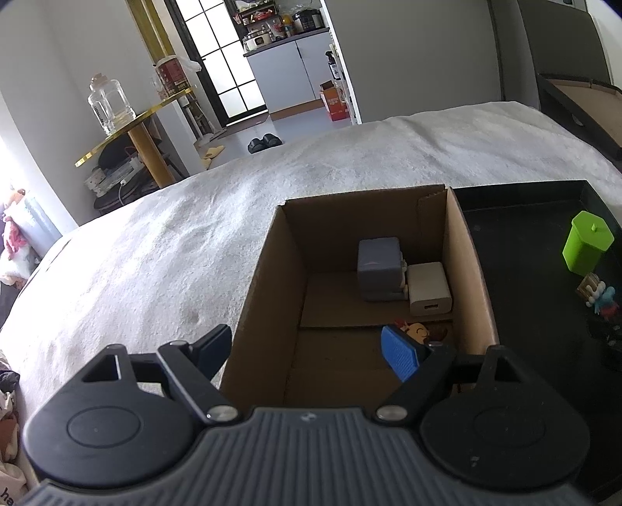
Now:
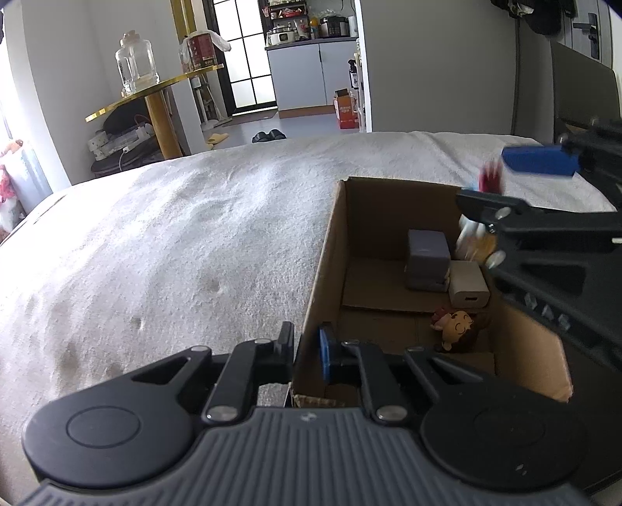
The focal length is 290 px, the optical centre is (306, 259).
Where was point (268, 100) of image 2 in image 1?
[258, 105]
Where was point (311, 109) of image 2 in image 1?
[301, 106]
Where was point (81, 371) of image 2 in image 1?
hidden
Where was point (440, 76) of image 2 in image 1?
[418, 51]
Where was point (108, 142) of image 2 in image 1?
[105, 178]
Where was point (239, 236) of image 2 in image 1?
[216, 264]
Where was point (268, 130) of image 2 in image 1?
[261, 135]
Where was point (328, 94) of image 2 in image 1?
[315, 89]
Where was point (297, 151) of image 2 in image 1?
[273, 162]
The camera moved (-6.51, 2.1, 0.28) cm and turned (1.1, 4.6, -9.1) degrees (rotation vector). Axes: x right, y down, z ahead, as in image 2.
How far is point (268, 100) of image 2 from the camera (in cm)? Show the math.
Same point in image 1: (258, 105)
Lens distortion: too large to triangulate
Depth ≈ 269.4 cm
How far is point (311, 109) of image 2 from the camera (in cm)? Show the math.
Same point in image 1: (301, 106)
Lens distortion: too large to triangulate
Depth ≈ 233.7 cm
